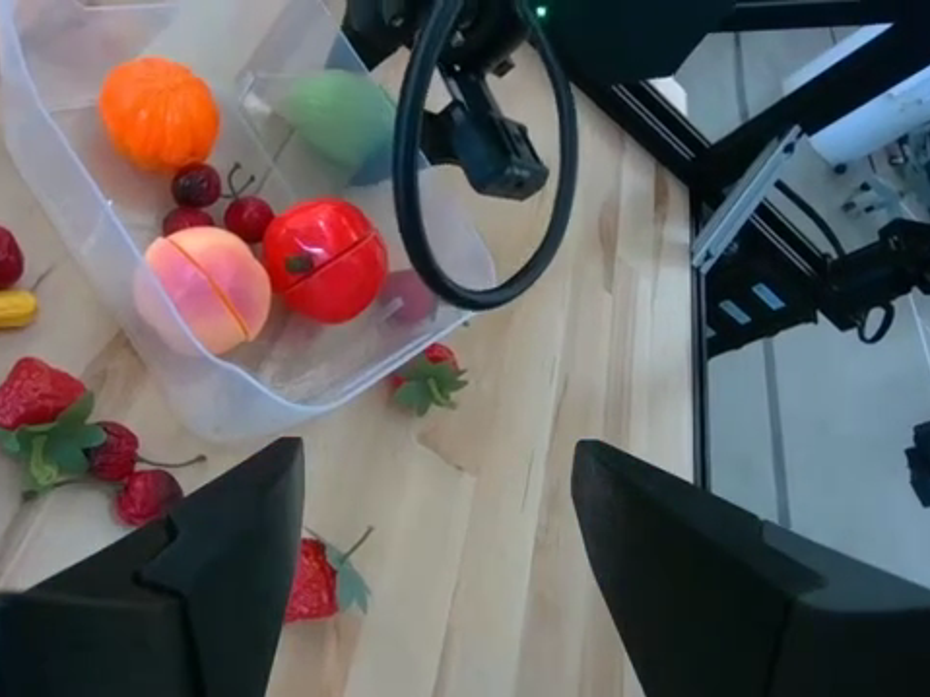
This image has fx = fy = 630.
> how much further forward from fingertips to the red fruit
18.0 cm ahead.
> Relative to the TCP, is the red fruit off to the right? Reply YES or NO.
NO
